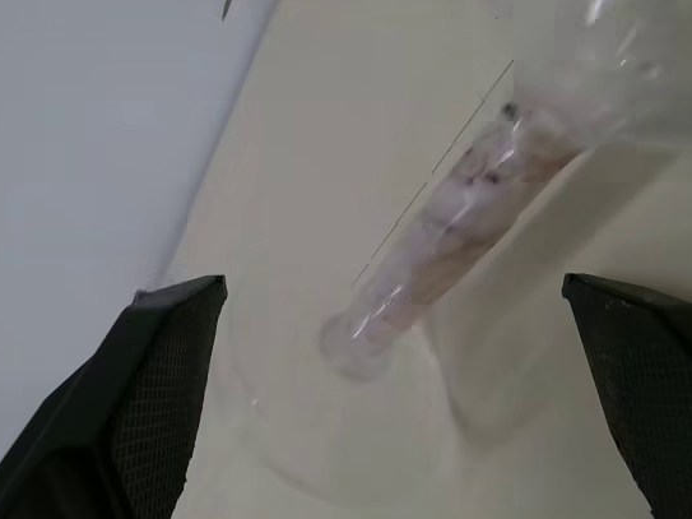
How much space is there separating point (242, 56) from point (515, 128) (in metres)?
0.521

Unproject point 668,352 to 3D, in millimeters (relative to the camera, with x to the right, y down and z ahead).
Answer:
(46, 13, 71)

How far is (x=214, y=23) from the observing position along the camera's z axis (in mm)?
519

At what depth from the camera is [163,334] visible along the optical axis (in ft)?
0.232

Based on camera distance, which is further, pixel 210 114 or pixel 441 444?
pixel 210 114

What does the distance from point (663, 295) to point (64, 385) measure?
0.091m

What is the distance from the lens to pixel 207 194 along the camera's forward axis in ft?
1.862

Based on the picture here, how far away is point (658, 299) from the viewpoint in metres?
0.081

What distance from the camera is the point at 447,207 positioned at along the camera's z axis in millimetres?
103

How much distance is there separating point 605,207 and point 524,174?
0.085ft

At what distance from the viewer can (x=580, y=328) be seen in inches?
3.76

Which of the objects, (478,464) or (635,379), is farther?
(478,464)

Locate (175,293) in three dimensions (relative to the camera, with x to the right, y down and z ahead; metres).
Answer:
(-0.029, 0.006, 0.086)

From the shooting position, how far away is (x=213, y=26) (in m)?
0.519

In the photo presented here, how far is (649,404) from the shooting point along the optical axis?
76mm

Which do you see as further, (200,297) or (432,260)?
(432,260)

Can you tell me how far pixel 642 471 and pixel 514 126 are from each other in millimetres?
60
